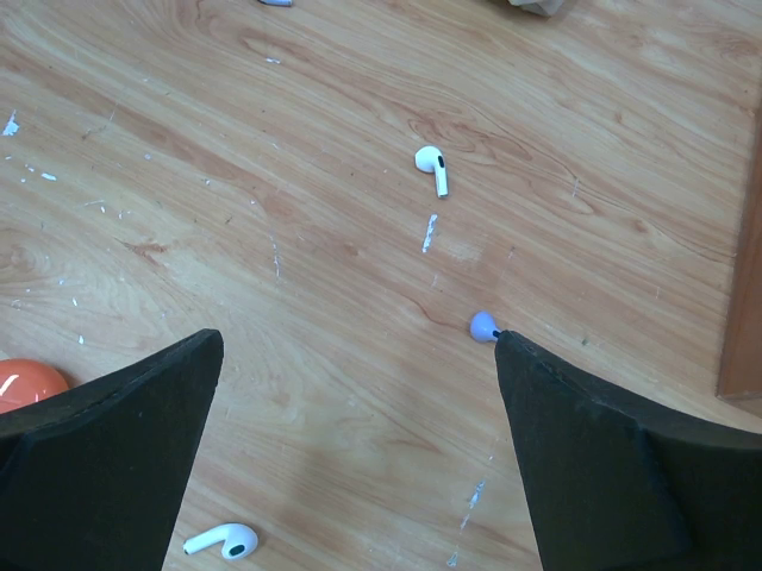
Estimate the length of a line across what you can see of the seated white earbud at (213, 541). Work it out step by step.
True size ≈ 3.3 cm
Edges: (186, 541), (257, 541)
Size in pixels = 257 - 186 = 71 px
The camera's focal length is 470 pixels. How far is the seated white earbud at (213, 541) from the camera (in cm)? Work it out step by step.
Distance from the camera = focal length * true size / size in pixels = 470 * 3.3 / 71 = 21.8 cm
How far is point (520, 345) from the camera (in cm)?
13.0
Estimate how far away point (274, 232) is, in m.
0.263
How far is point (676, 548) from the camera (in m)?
0.066
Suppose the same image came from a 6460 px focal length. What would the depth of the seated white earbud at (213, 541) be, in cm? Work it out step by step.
Distance from the camera = focal length * true size / size in pixels = 6460 * 3.3 / 71 = 300.3 cm
